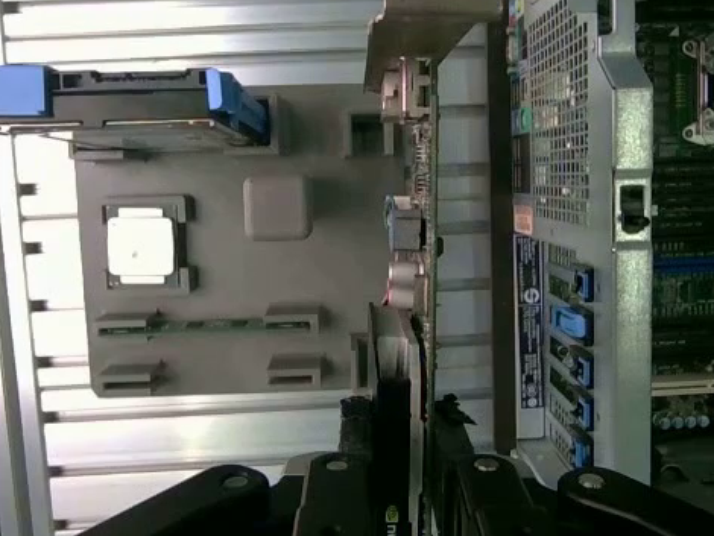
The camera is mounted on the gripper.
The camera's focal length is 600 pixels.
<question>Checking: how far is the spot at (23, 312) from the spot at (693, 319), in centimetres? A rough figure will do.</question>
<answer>46 centimetres</answer>
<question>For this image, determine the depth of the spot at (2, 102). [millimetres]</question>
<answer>241 millimetres</answer>
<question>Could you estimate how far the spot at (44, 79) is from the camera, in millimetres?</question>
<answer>242 millimetres</answer>
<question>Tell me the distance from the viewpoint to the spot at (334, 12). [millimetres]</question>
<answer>392 millimetres</answer>
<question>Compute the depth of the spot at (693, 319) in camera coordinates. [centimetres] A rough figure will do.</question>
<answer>40 centimetres</answer>
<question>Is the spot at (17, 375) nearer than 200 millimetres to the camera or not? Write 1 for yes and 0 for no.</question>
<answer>0</answer>
